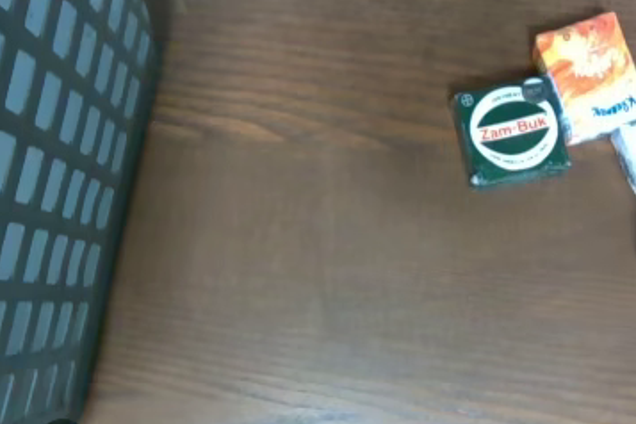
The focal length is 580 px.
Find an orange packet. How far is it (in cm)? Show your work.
Location: (581, 50)
Edges: (570, 26), (612, 130)
Size in pixels = √((612 − 570)² + (130 − 26)²) = 112 px
True size ≈ 7.4 cm
Depth = focal length × true size ÷ size in pixels = 580 × 7.4 ÷ 112 = 38.3 cm
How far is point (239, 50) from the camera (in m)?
0.417
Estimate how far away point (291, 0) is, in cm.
41.9
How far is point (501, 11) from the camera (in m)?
0.407
